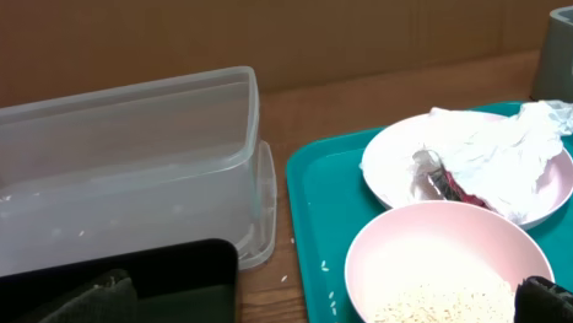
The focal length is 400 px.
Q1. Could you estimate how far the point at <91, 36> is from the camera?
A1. 57.8 centimetres

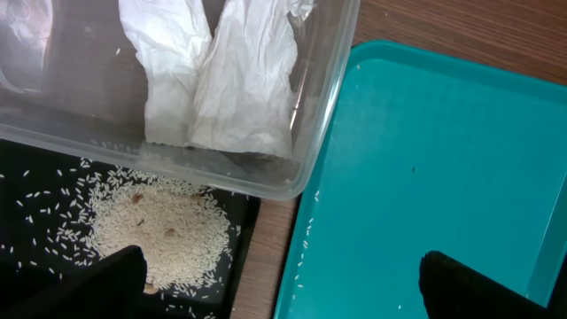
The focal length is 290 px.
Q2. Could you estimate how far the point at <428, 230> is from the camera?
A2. 31.4 centimetres

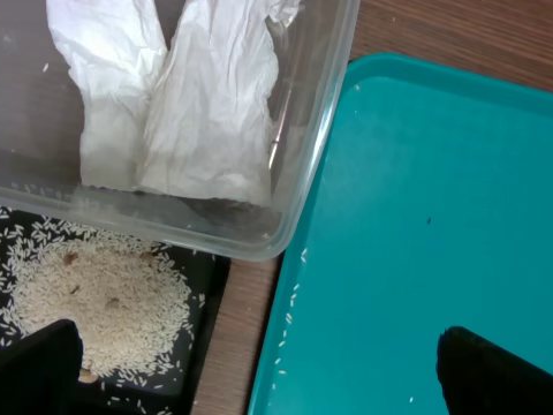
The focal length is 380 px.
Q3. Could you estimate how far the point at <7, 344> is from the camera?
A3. 28.6 centimetres

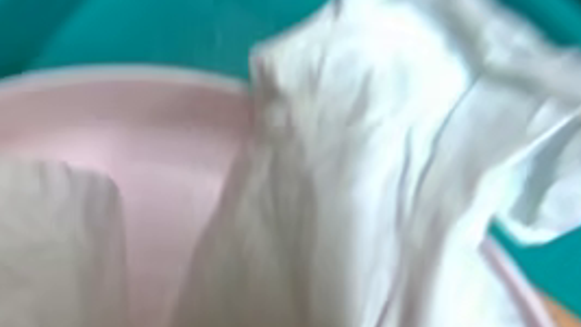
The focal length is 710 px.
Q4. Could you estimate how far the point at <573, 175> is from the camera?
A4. 16.5 centimetres

